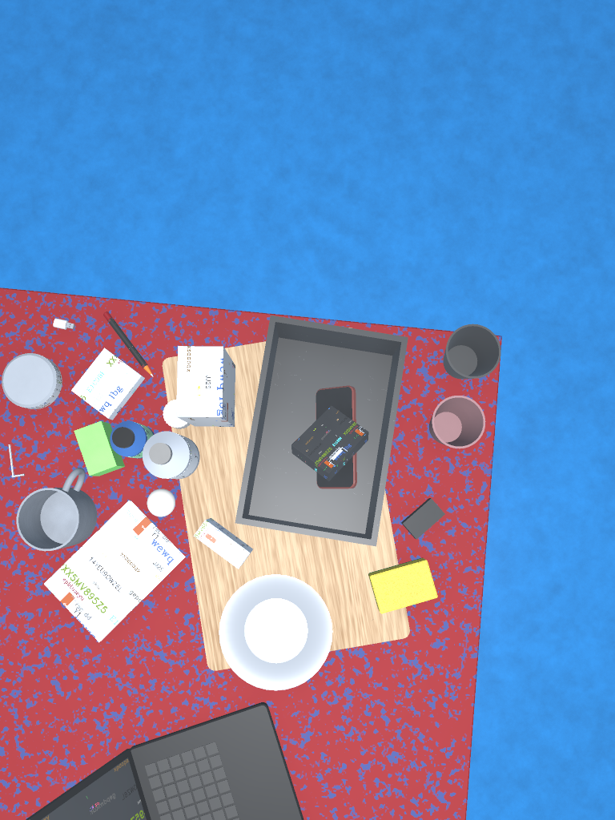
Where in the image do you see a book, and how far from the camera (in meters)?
[114,570], 1.177 meters

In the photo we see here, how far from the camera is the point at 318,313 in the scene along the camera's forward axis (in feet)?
7.102

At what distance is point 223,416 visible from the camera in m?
1.046

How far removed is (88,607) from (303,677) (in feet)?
1.127

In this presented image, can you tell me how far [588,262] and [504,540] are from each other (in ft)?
2.698

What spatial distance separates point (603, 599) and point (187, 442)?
1453 mm

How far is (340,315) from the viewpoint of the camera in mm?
2164

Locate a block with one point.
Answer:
[423,518]

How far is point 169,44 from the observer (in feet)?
7.362

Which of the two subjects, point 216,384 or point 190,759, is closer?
point 216,384

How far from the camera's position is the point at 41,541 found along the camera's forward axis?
1.142 m

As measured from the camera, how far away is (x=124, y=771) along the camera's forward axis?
1.125 meters

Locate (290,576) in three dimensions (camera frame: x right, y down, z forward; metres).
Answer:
(-0.026, 0.255, 1.169)

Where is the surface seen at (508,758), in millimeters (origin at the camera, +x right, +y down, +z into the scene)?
(535, 930, 2046)

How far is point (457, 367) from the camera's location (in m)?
1.212

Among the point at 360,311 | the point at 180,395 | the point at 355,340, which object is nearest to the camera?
the point at 180,395

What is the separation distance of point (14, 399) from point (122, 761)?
1.853 feet

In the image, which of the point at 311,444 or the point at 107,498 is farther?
the point at 107,498

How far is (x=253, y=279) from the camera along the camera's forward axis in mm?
2175
